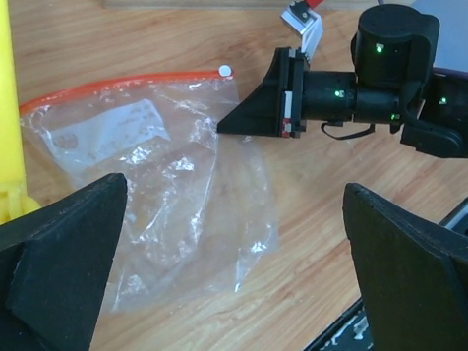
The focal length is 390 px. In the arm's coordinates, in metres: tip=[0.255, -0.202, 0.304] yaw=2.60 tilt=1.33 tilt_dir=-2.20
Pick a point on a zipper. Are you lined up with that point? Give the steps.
Zipper: pixel (58, 97)
Going straight down, the gripper lands at: (130, 265)
Error right in the picture ≈ -0.104 m
Error up in the picture ≈ 0.169 m
Picture right, in the arm's axes = (cos(yaw), sin(yaw)) = (cos(2.60), sin(2.60)) = (-0.857, 0.516)
Picture up, in the arm's axes = (-sin(yaw), cos(yaw)) = (-0.516, -0.857)
Move = error right * picture right + error up * picture up = -0.104 * (-0.857, 0.516) + 0.169 * (-0.516, -0.857) = (0.002, -0.198) m
Goal = tip + move = (0.255, -0.202) + (0.002, -0.198) = (0.257, -0.400) m
Distance to move = sqrt(0.002^2 + (-0.198)^2) = 0.198 m
Lined up (within 0.02 m)? 0.198 >= 0.02, so no
